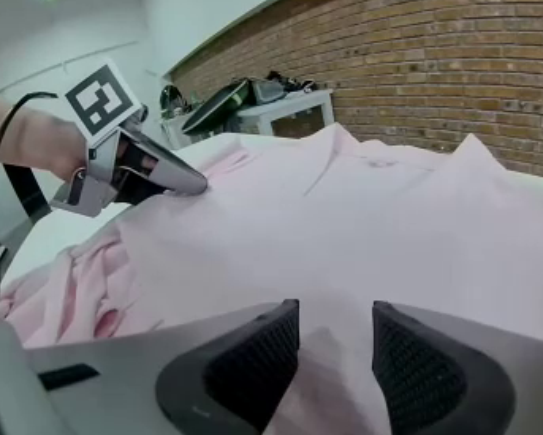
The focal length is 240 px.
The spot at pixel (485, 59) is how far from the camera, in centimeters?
61

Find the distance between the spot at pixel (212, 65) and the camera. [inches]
95

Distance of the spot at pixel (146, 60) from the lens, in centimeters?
344

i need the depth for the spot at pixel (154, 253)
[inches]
9

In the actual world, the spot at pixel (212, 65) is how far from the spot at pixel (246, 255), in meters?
2.89

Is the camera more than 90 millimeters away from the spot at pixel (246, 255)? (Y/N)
Y

